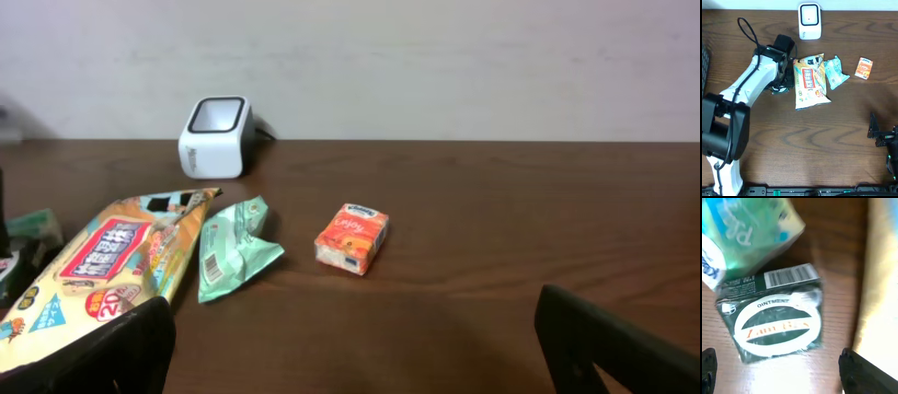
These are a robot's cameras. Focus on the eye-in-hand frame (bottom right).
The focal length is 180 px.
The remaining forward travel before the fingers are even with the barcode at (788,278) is 0.043 m.
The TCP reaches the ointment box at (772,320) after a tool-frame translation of 0.002 m to the left, 0.002 m up and 0.034 m forward.
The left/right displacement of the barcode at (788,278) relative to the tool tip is 0.009 m to the right.
